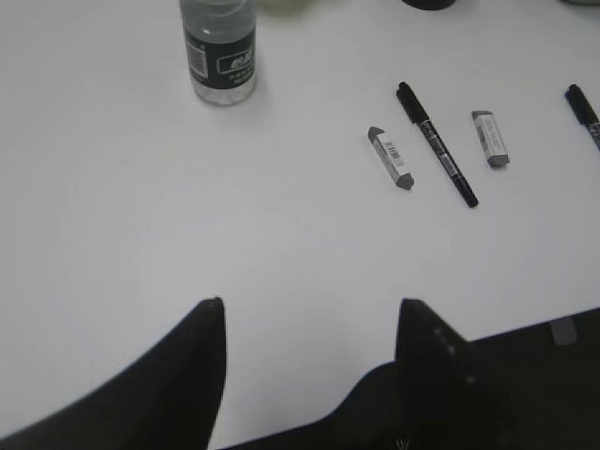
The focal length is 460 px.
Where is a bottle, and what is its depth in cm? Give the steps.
Position in the image: (218, 52)
Edges: (186, 53), (255, 52)
Span in the image = sqrt((255 - 186)^2 + (53 - 52)^2) = 69 px
Actual span: about 5.6 cm
Distance from the camera = focal length * actual span / span in the image = 460 * 5.6 / 69 = 37.3 cm
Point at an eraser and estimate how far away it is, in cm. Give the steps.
Position in the image: (391, 157)
Edges: (372, 126), (409, 188)
Span in the image = sqrt((409 - 372)^2 + (188 - 126)^2) = 72 px
Actual span: about 6.4 cm
Distance from the camera = focal length * actual span / span in the image = 460 * 6.4 / 72 = 40.9 cm
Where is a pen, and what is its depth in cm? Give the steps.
Position in the image: (436, 143)
Edges: (398, 84), (475, 207)
Span in the image = sqrt((475 - 398)^2 + (207 - 84)^2) = 145 px
Actual span: about 13.8 cm
Distance from the camera = focal length * actual span / span in the image = 460 * 13.8 / 145 = 43.8 cm
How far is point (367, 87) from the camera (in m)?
0.45
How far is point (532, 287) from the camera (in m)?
0.37
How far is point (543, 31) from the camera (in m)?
0.51
